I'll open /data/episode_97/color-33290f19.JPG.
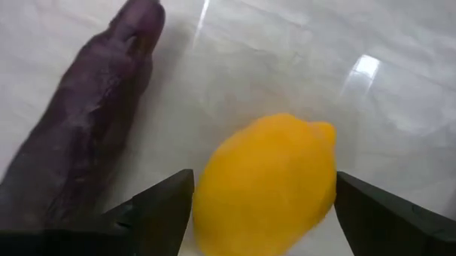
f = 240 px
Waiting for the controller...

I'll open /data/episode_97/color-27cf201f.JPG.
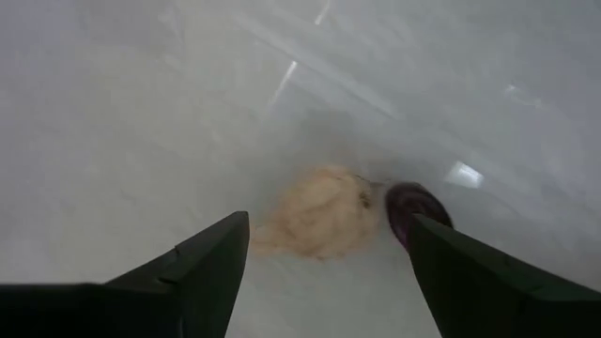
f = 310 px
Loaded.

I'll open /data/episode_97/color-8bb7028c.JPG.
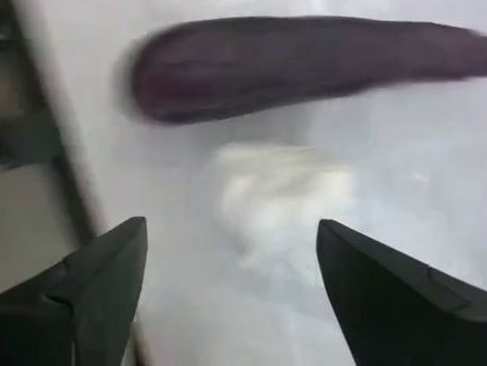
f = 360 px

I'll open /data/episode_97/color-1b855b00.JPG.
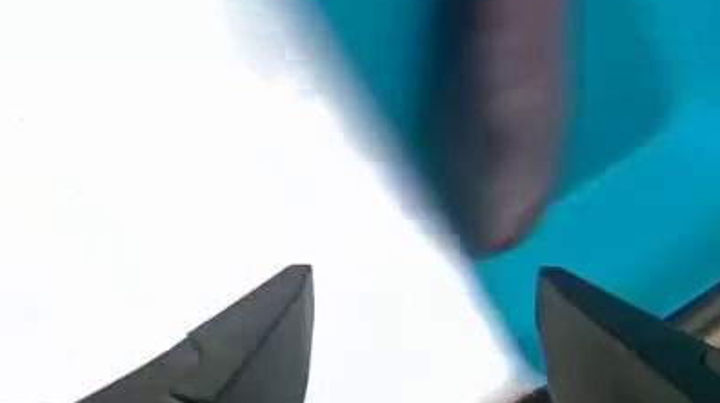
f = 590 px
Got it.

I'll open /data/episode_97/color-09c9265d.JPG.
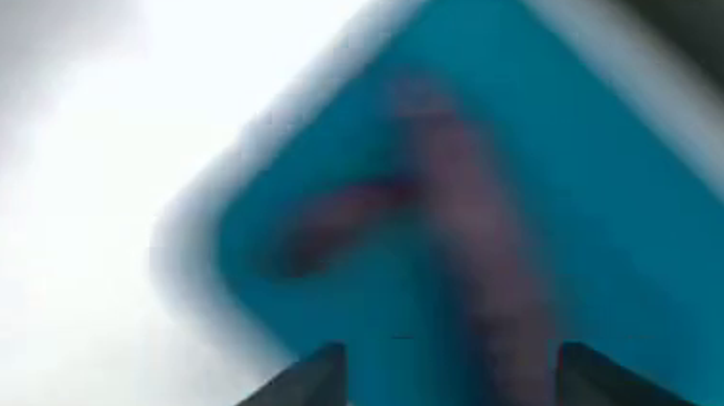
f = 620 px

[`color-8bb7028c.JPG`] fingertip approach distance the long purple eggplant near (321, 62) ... 5.0 cm
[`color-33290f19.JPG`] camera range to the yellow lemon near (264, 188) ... 9.2 cm
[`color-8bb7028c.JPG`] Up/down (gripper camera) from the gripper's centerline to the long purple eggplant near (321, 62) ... up
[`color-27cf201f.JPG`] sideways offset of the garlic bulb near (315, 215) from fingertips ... 0.5 cm to the left
